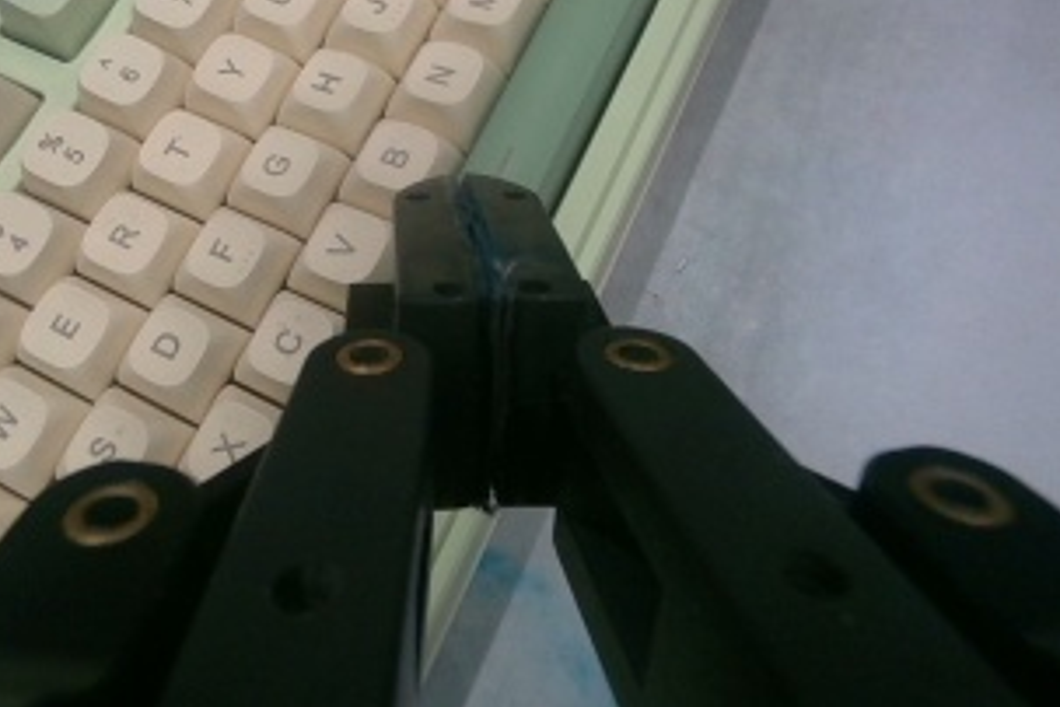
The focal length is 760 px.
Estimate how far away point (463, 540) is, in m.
0.114
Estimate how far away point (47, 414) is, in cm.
12.5
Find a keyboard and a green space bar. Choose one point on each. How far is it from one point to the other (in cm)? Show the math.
Keyboard: at (267, 43), depth ~ 15.0 cm
Green space bar: at (547, 110), depth ~ 13.5 cm
Offset in the image plane ~ 5.5 cm
Depth offset = 15.0 - 13.5 = 1.5 cm
Straight-line distance = sqrt(offset in the image plane**2 + depth offset**2) = sqrt(5.5**2 + 1.5**2) = 5.7 cm
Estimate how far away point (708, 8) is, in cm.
14.9
